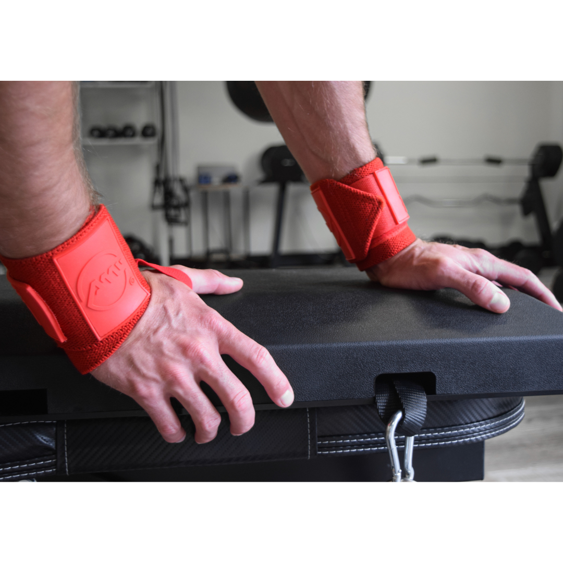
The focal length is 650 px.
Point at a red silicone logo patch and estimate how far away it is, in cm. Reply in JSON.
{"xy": [101, 280], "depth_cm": 46.6}
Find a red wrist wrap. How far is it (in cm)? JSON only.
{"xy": [365, 215], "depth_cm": 63.2}
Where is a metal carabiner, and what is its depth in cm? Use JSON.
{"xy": [395, 453], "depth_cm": 49.2}
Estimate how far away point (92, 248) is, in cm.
46.8
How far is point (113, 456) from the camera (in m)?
0.512
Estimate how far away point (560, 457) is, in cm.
81.4
